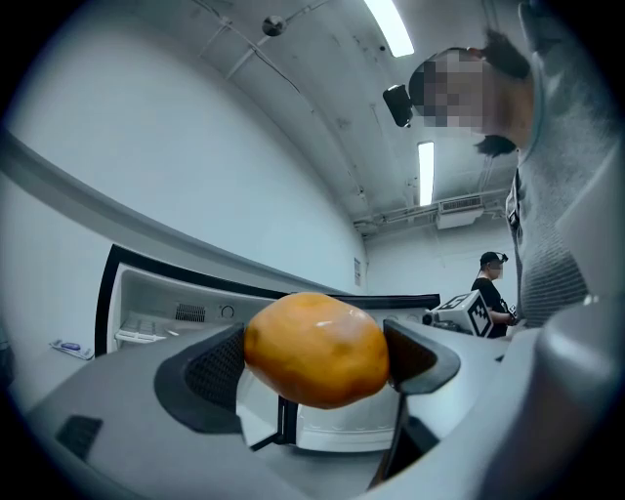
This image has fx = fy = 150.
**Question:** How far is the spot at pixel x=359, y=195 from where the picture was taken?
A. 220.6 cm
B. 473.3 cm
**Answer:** A.

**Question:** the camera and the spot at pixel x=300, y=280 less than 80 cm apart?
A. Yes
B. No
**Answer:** B.

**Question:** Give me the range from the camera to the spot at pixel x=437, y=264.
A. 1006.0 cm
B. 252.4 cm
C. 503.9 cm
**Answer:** B.

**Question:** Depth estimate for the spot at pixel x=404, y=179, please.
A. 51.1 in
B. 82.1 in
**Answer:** B.

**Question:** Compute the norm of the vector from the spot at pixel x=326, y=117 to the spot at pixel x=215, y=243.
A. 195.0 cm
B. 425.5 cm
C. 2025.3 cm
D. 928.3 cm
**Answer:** A.

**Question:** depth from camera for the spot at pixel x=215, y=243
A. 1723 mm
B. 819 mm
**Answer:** B.

